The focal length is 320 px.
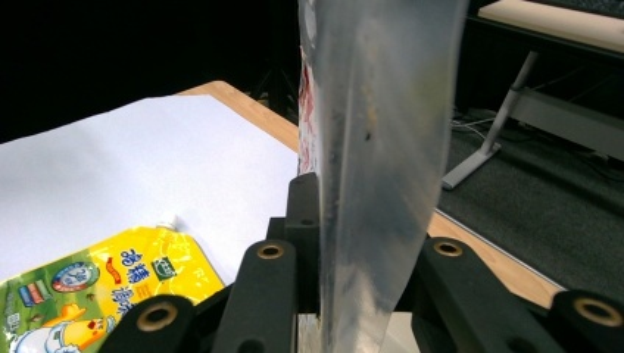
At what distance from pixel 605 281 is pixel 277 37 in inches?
65.44

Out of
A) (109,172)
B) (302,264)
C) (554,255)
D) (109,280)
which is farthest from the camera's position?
(554,255)

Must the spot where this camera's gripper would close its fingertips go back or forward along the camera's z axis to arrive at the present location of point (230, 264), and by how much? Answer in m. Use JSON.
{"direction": "forward", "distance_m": 0.271}

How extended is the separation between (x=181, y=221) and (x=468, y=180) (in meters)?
1.437

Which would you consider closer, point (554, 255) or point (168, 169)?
point (168, 169)

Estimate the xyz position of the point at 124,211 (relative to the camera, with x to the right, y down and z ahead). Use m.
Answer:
(-0.256, 0.047, 0.436)

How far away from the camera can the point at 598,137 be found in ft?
4.312

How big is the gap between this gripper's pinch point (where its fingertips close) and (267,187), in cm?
38.0

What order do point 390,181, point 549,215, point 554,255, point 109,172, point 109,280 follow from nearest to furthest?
point 390,181
point 109,280
point 109,172
point 554,255
point 549,215

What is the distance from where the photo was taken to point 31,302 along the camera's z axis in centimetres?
31.4

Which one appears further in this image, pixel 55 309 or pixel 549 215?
pixel 549 215

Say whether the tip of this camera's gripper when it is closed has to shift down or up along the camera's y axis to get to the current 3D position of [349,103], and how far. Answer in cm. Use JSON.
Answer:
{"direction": "up", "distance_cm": 1.9}

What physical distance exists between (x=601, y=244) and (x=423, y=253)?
65.83 inches

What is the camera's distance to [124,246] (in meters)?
0.382

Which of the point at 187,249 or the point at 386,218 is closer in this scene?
the point at 386,218

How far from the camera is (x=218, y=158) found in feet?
1.738

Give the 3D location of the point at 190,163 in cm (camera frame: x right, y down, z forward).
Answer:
(-19.5, -2.0, 51.6)

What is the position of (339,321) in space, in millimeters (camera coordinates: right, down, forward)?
(7, 35, 77)

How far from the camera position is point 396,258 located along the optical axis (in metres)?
0.070

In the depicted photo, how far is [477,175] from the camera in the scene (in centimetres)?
155.3

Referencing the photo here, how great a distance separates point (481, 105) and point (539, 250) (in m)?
1.020

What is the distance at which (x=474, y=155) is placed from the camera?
5.343 ft

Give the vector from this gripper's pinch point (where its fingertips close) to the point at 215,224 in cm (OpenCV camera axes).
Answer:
(-13.7, 5.7, 31.5)

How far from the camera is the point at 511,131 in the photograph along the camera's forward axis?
1.855 metres

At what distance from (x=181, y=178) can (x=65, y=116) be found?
90.4 cm

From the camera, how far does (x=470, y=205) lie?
140.8 centimetres

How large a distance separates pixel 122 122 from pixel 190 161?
186mm
